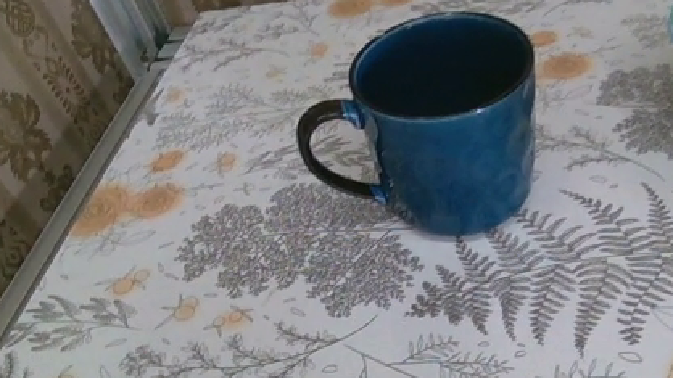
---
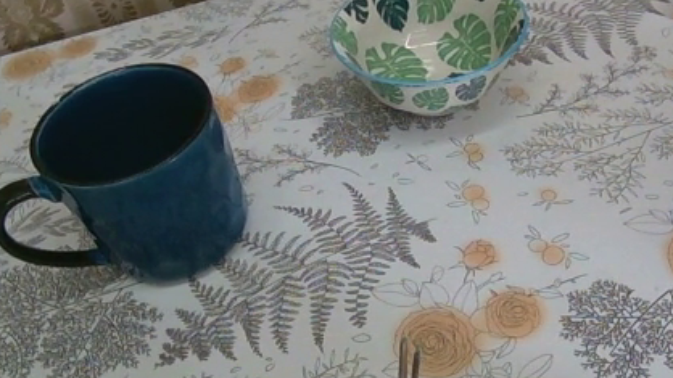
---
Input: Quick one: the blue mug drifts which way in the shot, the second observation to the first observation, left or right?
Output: right
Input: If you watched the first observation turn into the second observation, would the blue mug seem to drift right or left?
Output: left
